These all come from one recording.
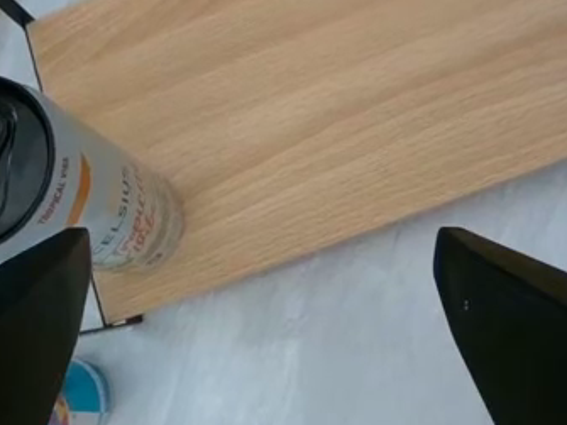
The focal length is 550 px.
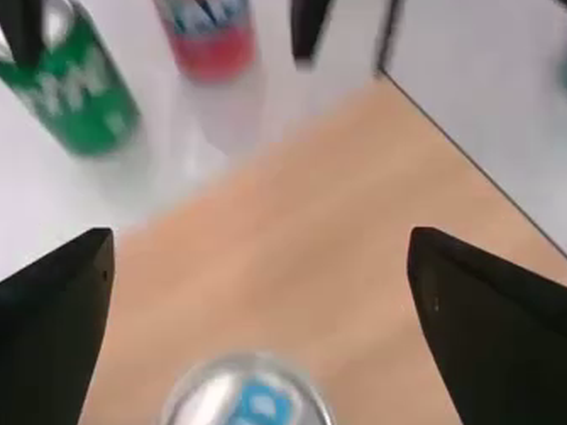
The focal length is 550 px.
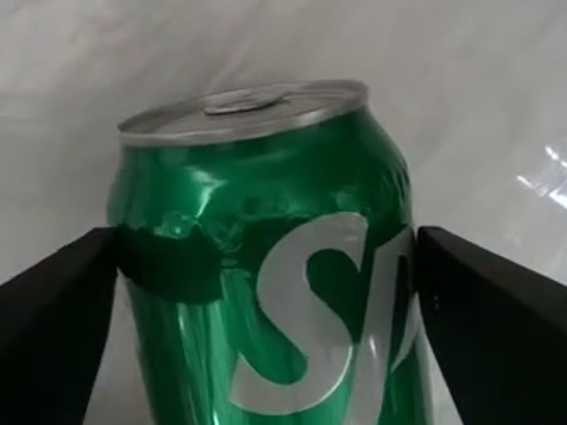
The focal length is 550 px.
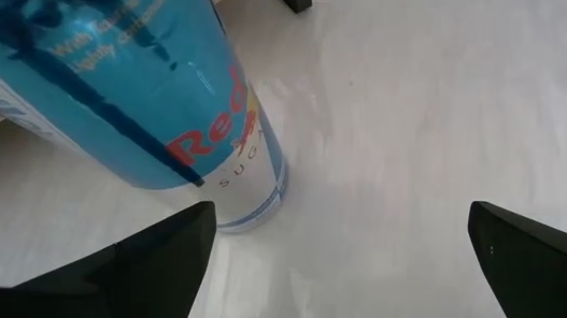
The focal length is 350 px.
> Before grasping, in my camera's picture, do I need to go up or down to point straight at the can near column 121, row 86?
Up
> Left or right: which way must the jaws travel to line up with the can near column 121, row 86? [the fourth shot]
Left
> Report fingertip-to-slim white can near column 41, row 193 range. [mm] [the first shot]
74mm
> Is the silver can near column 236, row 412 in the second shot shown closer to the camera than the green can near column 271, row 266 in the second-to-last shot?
No
